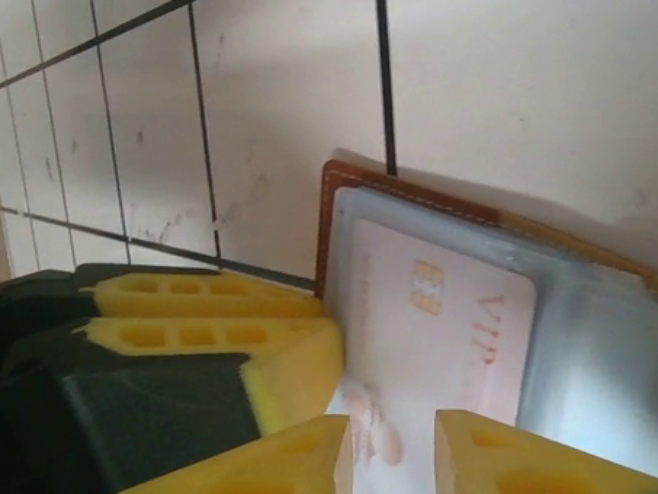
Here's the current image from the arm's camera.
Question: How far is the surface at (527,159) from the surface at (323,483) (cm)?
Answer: 7.9 cm

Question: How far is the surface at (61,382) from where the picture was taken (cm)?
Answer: 11.5 cm

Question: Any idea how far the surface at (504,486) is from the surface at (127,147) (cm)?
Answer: 26.0 cm

